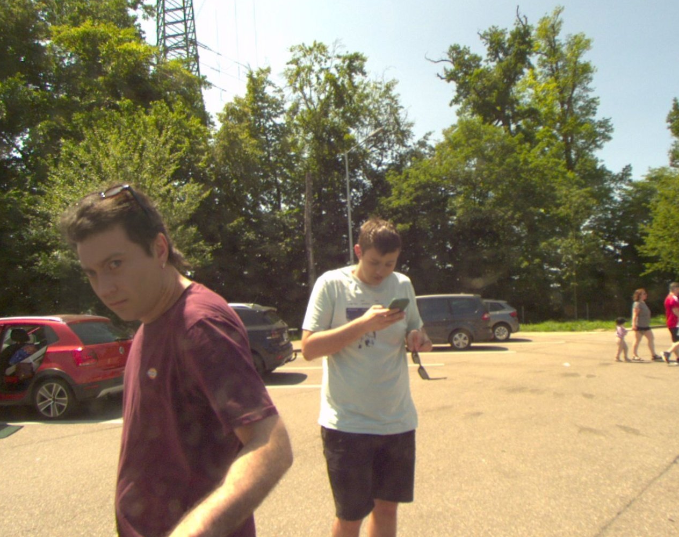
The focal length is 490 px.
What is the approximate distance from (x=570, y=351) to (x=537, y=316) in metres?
18.3

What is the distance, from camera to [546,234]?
29633 mm

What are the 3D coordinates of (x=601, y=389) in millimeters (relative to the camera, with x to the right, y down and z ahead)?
(4606, 2131, 8325)

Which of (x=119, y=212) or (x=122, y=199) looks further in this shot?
(x=122, y=199)

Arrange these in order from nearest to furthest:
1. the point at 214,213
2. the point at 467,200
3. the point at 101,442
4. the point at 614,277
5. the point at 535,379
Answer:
the point at 101,442 < the point at 535,379 < the point at 214,213 < the point at 467,200 < the point at 614,277

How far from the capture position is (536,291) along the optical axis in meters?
31.3

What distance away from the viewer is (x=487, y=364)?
11948 mm

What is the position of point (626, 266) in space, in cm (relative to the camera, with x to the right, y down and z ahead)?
(2066, -9, 3483)

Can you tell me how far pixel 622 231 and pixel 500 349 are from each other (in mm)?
23838

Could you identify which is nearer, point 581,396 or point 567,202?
point 581,396

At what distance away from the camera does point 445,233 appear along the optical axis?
27.4 metres

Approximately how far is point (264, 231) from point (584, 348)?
15.4 m

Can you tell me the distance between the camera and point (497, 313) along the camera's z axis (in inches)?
673

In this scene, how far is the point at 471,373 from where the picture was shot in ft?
34.7

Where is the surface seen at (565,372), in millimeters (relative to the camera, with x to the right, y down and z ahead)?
(4937, 2278, 10403)

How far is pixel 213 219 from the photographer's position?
80.0ft

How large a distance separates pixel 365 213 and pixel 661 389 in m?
20.7

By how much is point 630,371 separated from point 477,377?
3417 millimetres

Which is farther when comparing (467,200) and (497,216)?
(467,200)

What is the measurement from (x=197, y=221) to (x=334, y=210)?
357 inches

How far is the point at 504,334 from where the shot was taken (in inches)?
669

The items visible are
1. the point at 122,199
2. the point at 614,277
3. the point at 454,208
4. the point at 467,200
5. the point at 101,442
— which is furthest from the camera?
the point at 614,277

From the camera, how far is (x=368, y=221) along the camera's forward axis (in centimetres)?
2810
